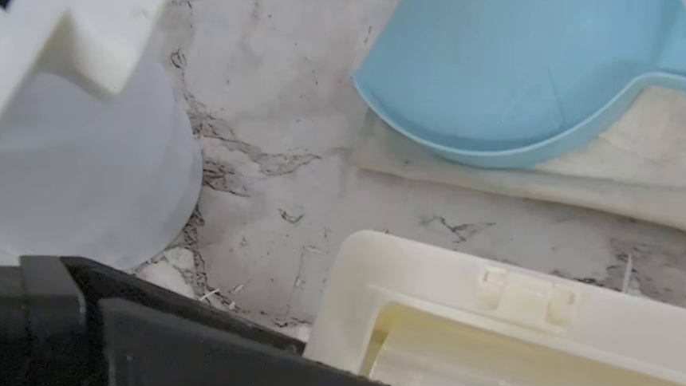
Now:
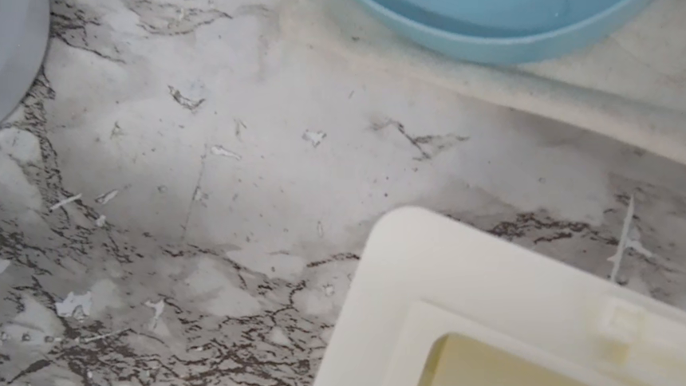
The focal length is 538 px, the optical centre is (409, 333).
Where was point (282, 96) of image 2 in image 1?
[356, 207]
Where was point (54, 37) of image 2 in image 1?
[205, 185]
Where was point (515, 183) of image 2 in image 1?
[533, 253]
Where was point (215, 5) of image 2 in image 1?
[310, 151]
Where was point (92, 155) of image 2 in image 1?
[227, 260]
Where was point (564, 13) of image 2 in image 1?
[561, 126]
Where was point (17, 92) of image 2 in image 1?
[181, 224]
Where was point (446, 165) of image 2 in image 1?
[478, 244]
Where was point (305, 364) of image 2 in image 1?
out of view
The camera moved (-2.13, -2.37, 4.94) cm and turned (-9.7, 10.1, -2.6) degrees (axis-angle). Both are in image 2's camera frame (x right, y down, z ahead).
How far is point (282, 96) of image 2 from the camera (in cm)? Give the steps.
In image 1: (356, 207)
Lens distortion: small, but non-square pixels can throw off triangulation
Depth ≈ 19.1 cm
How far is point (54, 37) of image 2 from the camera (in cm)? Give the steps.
In image 1: (205, 185)
Lens distortion: small, but non-square pixels can throw off triangulation
Depth ≈ 19.5 cm
